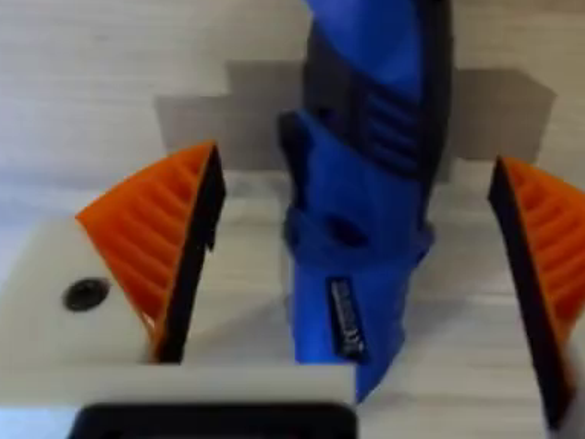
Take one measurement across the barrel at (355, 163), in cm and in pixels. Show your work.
True size ≈ 5.2 cm
Endpoints: (287, 159), (439, 169)
Apparent size = √((439 − 287)² + (169 − 159)²) = 152 px
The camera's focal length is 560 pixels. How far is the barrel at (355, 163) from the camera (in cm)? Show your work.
Depth = focal length × true size ÷ apparent size = 560 × 5.2 ÷ 152 = 19.2 cm
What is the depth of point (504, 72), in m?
0.201
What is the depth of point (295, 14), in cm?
19.0
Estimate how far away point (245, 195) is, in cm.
23.7
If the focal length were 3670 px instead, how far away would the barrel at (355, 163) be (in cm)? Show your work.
Depth = focal length × true size ÷ apparent size = 3670 × 5.2 ÷ 152 = 125.6 cm
